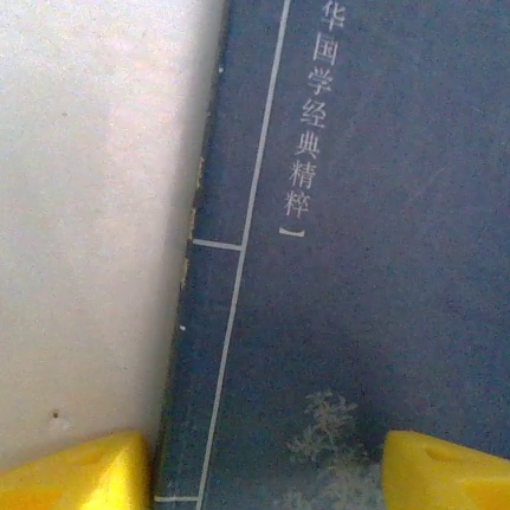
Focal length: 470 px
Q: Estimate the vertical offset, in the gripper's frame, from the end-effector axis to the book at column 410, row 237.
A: 41 mm up.
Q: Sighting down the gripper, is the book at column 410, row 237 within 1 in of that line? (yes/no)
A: No
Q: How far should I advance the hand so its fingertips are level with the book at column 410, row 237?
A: 16 mm forward.
